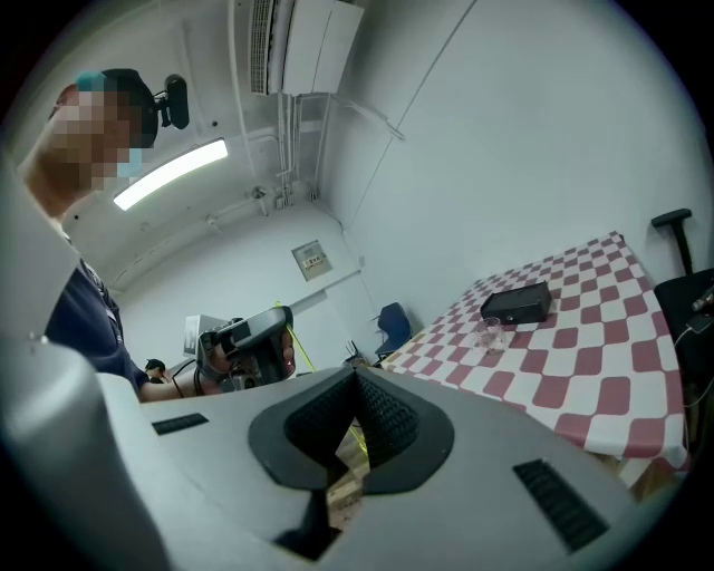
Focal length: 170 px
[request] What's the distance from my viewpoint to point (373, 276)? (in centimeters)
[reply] 267.2 centimeters
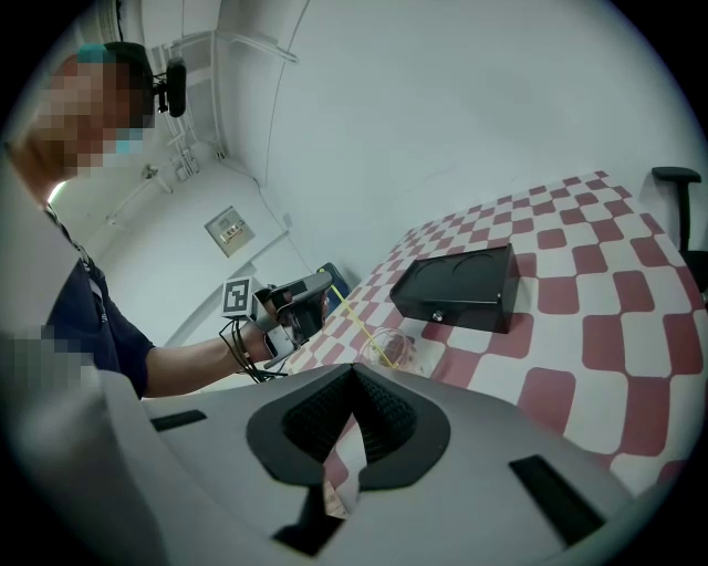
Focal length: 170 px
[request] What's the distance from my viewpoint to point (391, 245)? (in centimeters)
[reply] 125.2 centimeters
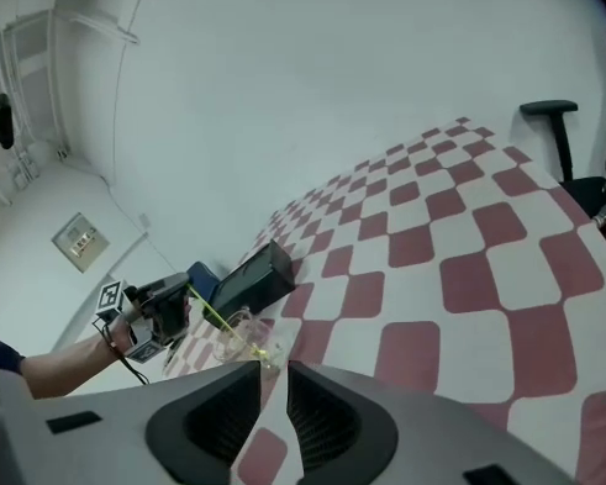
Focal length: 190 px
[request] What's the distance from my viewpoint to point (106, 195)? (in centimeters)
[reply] 151.0 centimeters
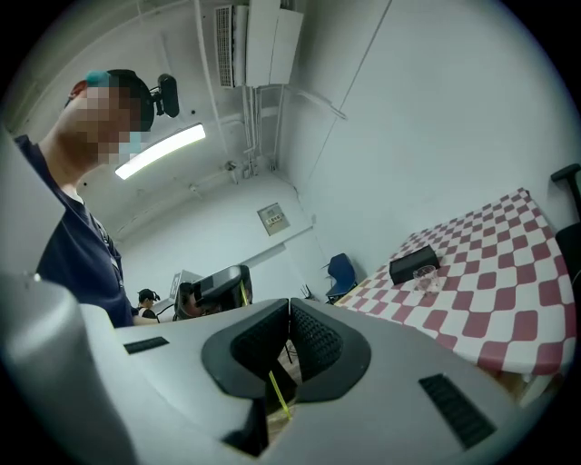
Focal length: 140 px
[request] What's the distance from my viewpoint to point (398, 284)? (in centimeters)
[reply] 56.7 centimeters
